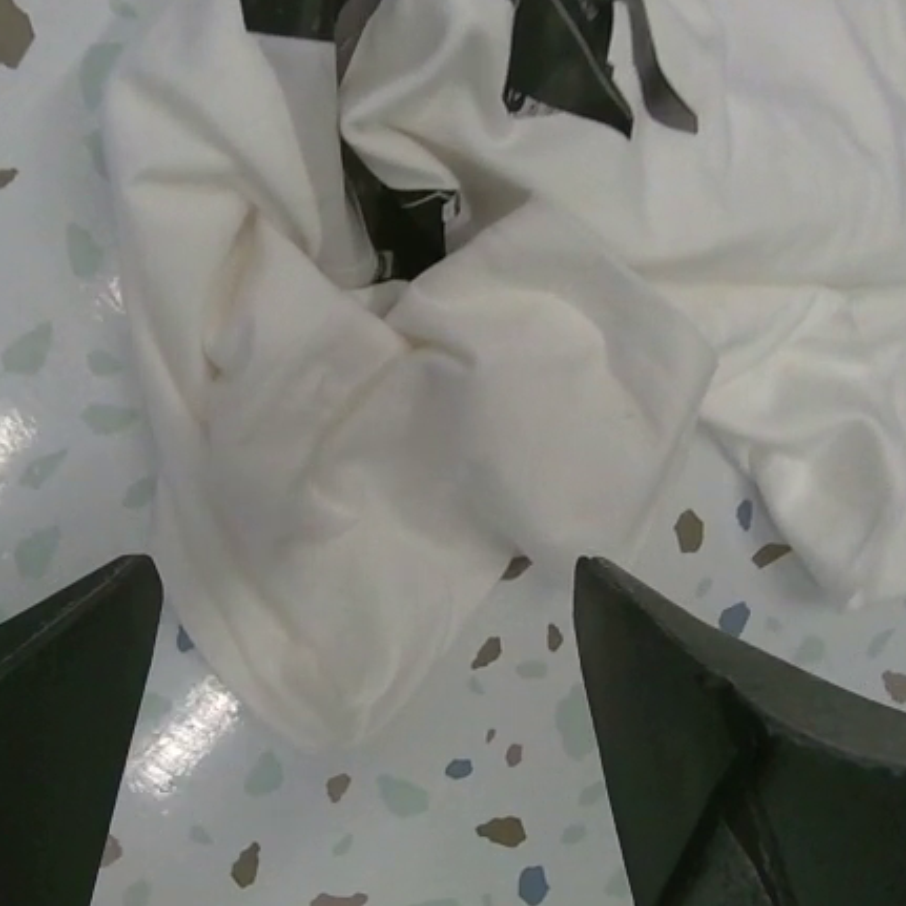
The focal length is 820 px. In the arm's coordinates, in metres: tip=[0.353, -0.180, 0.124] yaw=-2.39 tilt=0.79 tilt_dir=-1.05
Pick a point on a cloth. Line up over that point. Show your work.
Cloth: at (495, 209)
Going straight down, the gripper lands at: (301, 493)
Error right in the image ≈ 0.048 m
Error up in the image ≈ 0.079 m
Image right, in the arm's axes = (cos(yaw), sin(yaw)) = (cos(-2.39), sin(-2.39)) = (-0.731, -0.683)
Image up, in the arm's axes = (-sin(yaw), cos(yaw)) = (0.683, -0.731)
Move = error right × image right + error up × image up = 0.048 × (-0.731, -0.683) + 0.079 × (0.683, -0.731) = (0.019, -0.091) m
New position = tip + move = (0.353, -0.180) + (0.019, -0.091) = (0.372, -0.271) m
Distance to move = √(0.019² + (-0.091)²) = 0.093 m
Lined up before moving (within 0.02 m)? 0.093 ≥ 0.02, so no
